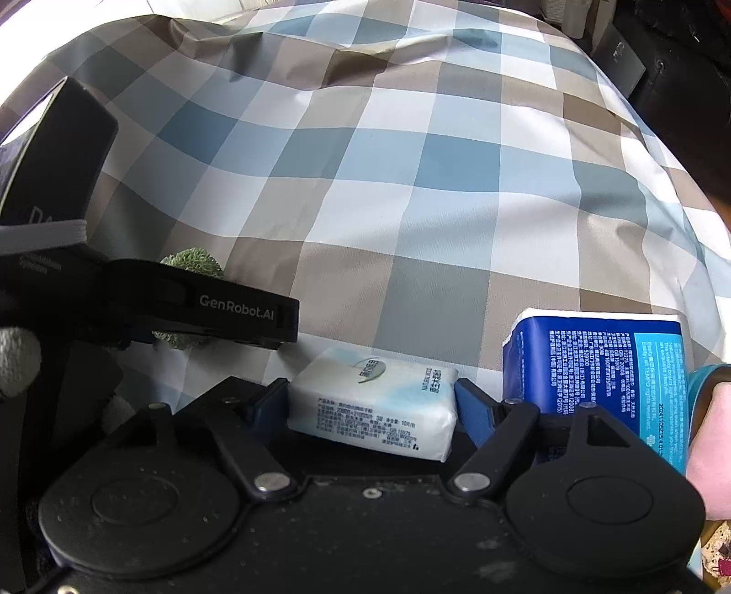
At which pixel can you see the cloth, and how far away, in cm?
(411,183), 24.6 cm

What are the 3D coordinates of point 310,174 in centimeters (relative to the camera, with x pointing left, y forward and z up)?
(5.2, 26.7, 10.5)

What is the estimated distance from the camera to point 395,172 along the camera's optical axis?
0.831 ft

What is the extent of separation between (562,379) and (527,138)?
0.725ft

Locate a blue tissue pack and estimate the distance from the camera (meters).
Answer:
(594, 379), 0.122 meters

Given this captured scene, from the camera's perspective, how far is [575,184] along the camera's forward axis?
221 mm

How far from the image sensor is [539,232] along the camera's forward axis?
21.4 centimetres

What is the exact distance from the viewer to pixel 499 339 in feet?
0.64

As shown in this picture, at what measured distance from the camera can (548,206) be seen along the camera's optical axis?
216 millimetres

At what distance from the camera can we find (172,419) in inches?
2.95

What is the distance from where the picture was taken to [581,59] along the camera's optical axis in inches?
11.83

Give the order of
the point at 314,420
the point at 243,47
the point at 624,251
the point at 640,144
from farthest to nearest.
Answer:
the point at 243,47 → the point at 640,144 → the point at 624,251 → the point at 314,420

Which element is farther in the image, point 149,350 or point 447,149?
point 447,149

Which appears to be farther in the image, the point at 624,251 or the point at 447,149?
the point at 447,149

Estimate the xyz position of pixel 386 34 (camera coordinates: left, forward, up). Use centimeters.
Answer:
(-1.6, 34.6, 35.0)

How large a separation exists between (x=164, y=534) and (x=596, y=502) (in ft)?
0.24

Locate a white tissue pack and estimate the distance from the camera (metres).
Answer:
(375, 402), 0.120 metres

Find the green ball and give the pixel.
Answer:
(197, 263)

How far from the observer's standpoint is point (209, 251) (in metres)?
0.25

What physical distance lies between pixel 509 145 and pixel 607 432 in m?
0.25

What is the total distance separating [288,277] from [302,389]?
12.3cm
